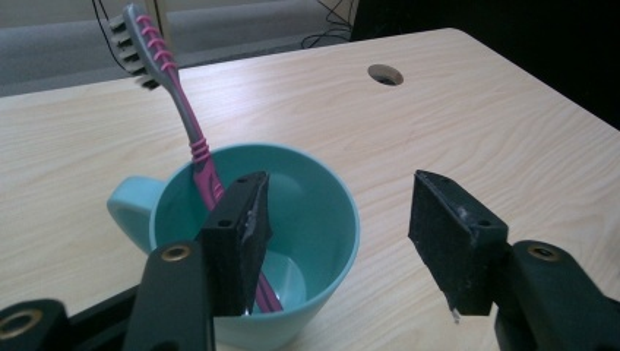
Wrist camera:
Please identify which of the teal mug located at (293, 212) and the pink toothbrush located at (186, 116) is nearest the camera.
the pink toothbrush

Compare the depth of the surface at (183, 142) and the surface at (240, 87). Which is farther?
the surface at (240, 87)

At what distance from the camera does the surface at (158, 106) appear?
314 millimetres

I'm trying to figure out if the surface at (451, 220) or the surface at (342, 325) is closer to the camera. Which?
the surface at (451, 220)

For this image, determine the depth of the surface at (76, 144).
267 millimetres

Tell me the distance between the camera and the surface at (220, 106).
327 millimetres

